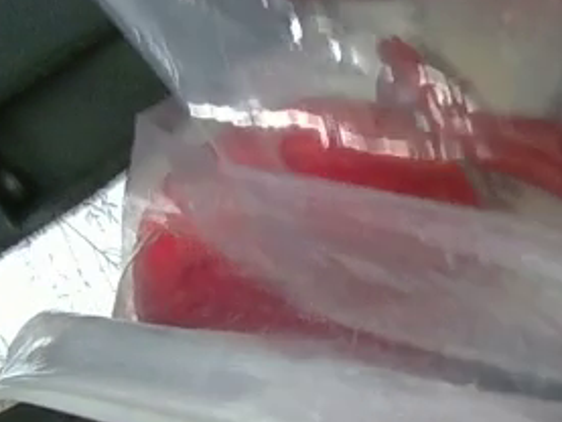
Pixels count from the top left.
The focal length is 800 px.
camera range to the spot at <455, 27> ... 6.2 inches.
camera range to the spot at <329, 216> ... 5.8 inches.
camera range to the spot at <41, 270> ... 9.9 inches.
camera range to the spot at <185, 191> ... 5.9 inches.
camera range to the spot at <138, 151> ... 6.1 inches.
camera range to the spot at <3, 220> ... 5.4 inches.
